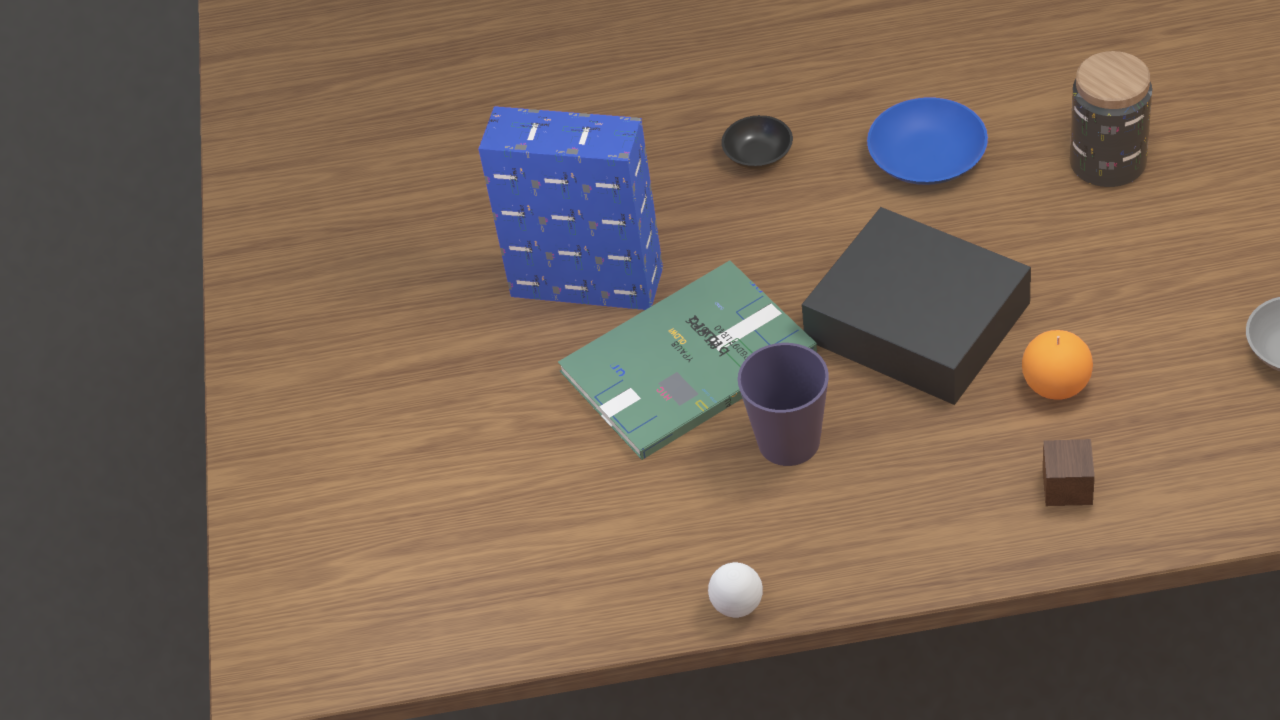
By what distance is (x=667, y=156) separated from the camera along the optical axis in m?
2.630

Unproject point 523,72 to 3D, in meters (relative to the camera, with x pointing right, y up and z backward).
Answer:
(-0.133, 0.328, -2.743)

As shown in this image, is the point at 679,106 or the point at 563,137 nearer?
the point at 563,137

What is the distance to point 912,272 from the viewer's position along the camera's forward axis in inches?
94.75

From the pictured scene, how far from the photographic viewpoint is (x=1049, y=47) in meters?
2.678

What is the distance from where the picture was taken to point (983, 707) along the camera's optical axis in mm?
2905

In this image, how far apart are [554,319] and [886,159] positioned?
402mm

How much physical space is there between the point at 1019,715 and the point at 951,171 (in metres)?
0.720

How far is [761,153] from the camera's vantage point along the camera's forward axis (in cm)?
261.2

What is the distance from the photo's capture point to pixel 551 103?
2704 mm

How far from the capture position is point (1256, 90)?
102.36 inches

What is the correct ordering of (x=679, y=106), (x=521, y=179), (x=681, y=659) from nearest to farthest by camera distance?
(x=681, y=659)
(x=521, y=179)
(x=679, y=106)

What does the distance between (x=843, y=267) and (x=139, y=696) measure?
1.168 m

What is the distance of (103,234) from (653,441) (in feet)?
4.946

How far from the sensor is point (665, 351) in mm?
2428

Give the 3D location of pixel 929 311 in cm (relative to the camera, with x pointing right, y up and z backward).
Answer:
(28.5, 4.8, -237.1)
